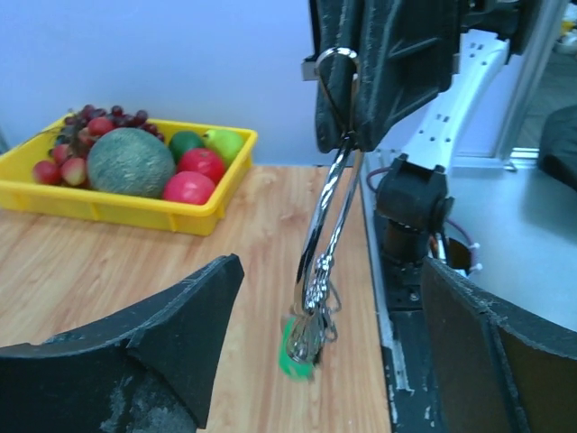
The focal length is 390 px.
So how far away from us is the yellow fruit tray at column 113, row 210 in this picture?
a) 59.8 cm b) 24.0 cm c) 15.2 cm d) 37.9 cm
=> a) 59.8 cm
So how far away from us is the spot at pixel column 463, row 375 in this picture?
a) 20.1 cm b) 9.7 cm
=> b) 9.7 cm
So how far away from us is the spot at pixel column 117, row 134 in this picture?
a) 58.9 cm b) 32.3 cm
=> a) 58.9 cm
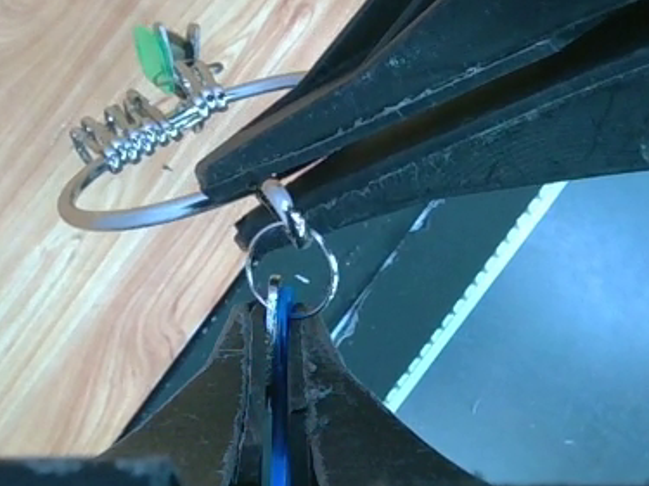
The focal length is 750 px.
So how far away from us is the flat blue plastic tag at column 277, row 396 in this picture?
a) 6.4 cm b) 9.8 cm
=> b) 9.8 cm
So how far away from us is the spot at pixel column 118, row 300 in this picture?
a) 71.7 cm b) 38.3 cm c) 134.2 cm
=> b) 38.3 cm
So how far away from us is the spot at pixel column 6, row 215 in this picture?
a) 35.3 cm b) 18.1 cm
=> a) 35.3 cm
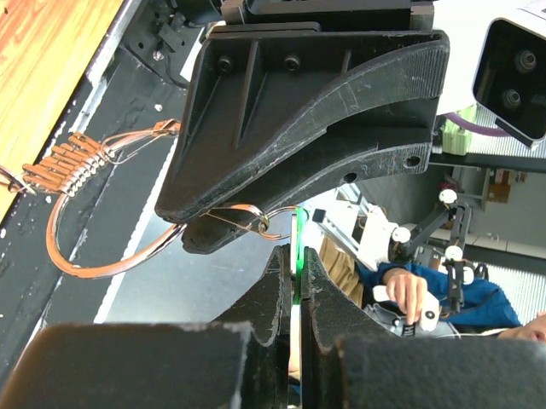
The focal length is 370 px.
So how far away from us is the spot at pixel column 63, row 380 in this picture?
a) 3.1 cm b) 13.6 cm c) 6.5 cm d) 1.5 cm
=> a) 3.1 cm
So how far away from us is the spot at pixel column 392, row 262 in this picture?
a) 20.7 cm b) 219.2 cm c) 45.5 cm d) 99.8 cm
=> d) 99.8 cm
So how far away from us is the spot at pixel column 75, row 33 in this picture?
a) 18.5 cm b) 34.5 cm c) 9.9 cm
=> b) 34.5 cm
